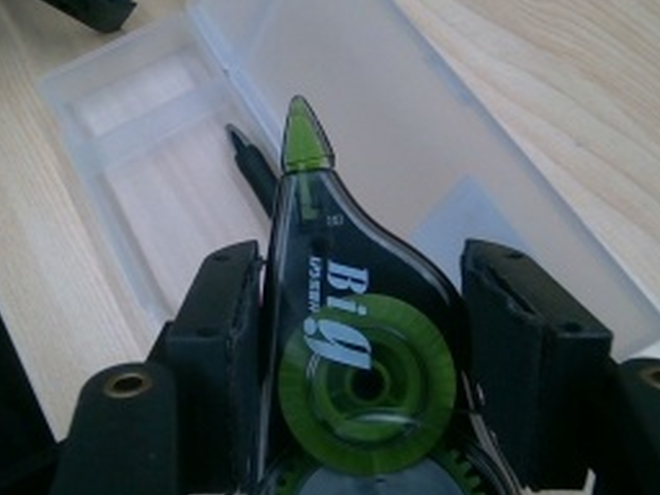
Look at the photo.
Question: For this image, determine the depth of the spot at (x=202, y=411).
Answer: About 7.1 centimetres from the camera.

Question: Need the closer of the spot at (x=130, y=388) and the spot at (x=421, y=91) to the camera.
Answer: That's the spot at (x=130, y=388).

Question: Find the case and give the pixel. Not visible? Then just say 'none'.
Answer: (x=388, y=68)

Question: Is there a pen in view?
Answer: Yes.

